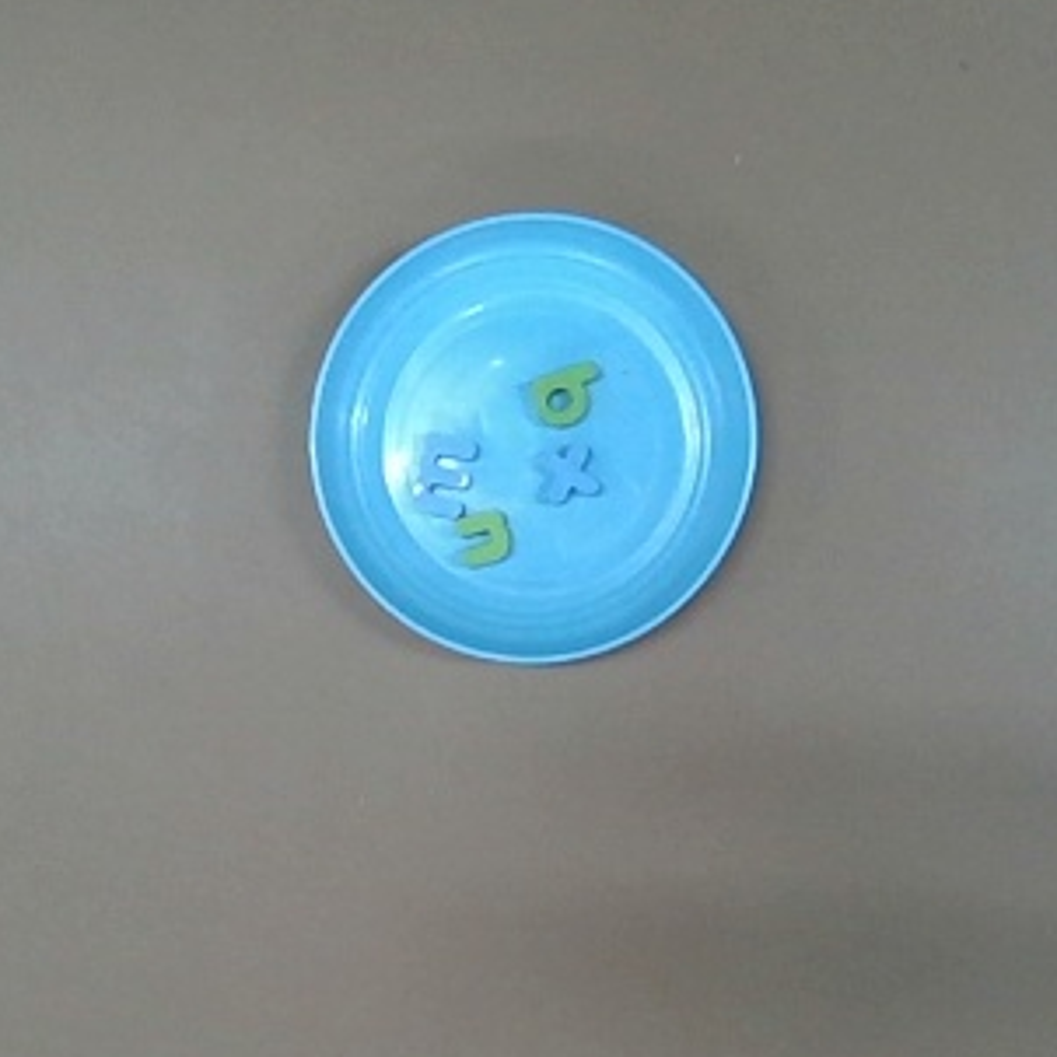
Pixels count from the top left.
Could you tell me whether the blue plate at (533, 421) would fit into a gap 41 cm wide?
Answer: yep
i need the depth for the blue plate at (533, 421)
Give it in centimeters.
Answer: Roughly 62.2 cm from the viewpoint.
